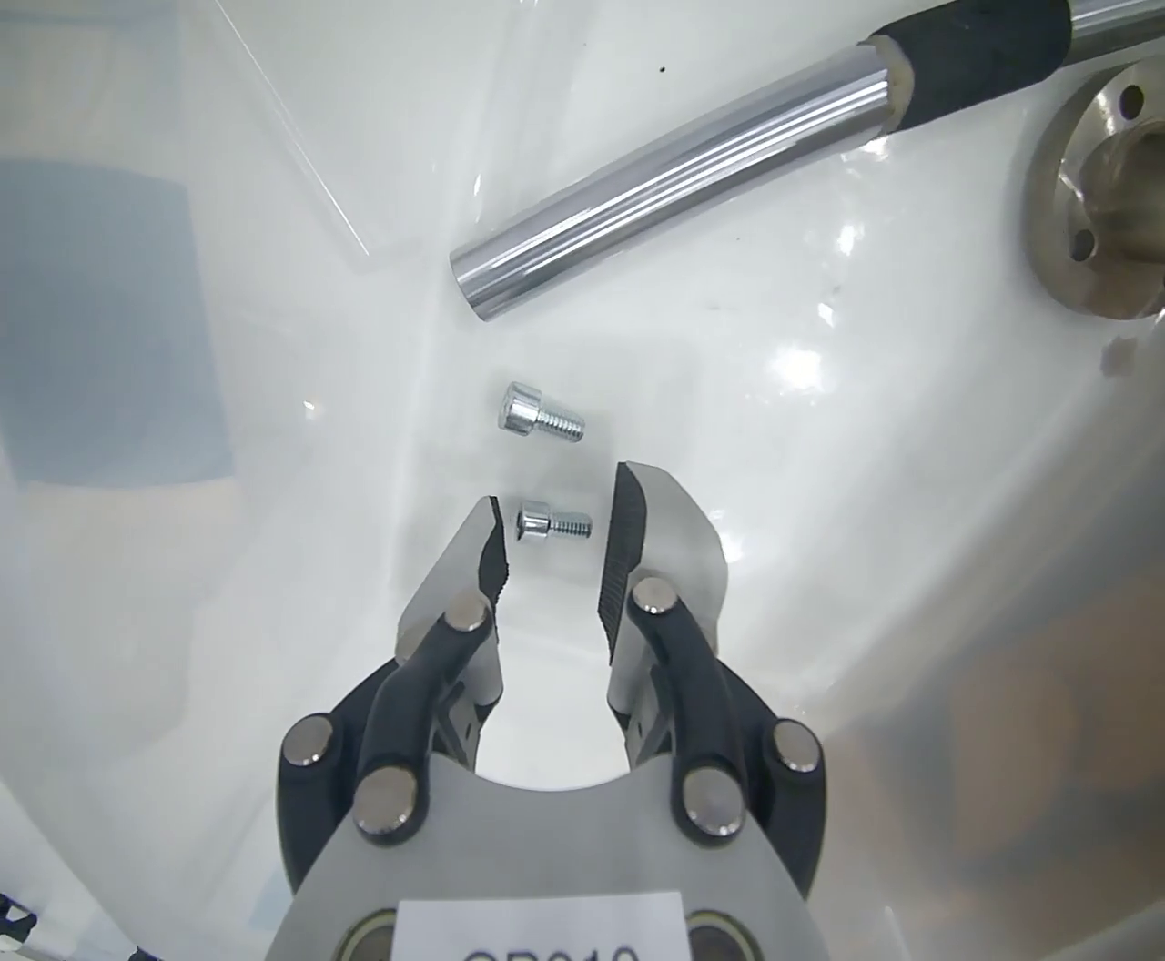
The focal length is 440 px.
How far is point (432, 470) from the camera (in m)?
0.15
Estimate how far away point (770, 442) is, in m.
0.15
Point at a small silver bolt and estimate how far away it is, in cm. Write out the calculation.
Pixel: (523, 411)
Edges: (502, 403), (584, 430)
Size in the image = √((584 - 502)² + (430 - 403)²) = 86 px
Physical size ≈ 2.8 cm
Distance from the camera = focal length · physical size / size in the image = 440 · 2.8 / 86 = 14.3 cm
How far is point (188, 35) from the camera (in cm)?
9.0
